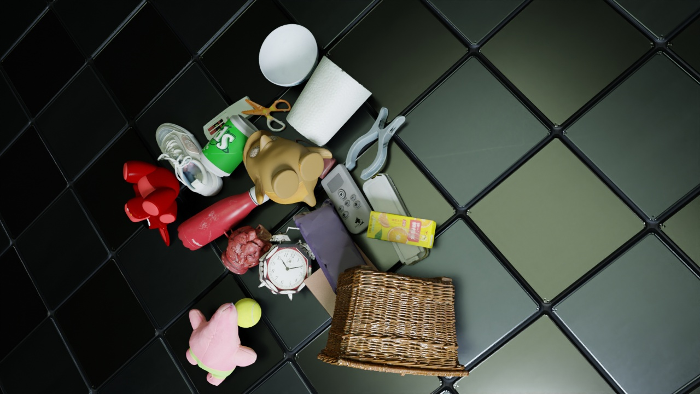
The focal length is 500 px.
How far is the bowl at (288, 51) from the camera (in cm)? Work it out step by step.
Edge pixels: (288, 24), (288, 87)
Actual span ≈ 14.8 cm
Apparent span = 87 − 24 = 63 px
Depth = focal length × actual span / apparent span = 500 × 14.8 / 63 = 117.5 cm
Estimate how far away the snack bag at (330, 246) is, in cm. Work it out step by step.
Edge pixels: (294, 217), (335, 290)
Actual span ≈ 18.0 cm
Apparent span = √((335 − 294)² + (290 − 217)²) = 84 px
Depth = focal length × actual span / apparent span = 500 × 18.0 / 84 = 107.1 cm
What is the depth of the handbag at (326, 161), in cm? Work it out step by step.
Edge pixels: (297, 138), (323, 178)
Actual span ≈ 11.0 cm
Apparent span = √((323 − 297)² + (178 − 138)²) = 48 px
Depth = focal length × actual span / apparent span = 500 × 11.0 / 48 = 114.6 cm
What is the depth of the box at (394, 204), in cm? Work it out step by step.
Edge pixels: (373, 178), (417, 262)
Actual span ≈ 20.6 cm
Apparent span = √((417 − 373)² + (262 − 178)²) = 95 px
Depth = focal length × actual span / apparent span = 500 × 20.6 / 95 = 108.4 cm
